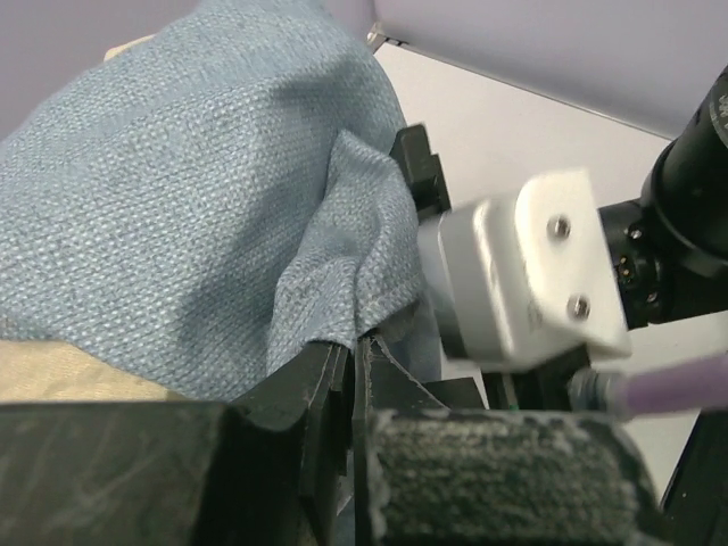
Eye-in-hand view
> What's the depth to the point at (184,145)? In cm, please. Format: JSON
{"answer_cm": 14.9}
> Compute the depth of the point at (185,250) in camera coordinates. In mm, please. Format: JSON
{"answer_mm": 138}
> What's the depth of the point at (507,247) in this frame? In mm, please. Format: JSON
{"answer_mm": 104}
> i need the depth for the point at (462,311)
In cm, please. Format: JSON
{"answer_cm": 11.2}
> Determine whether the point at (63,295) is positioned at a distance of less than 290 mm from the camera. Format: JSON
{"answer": true}
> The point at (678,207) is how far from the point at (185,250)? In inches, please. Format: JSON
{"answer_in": 6.5}
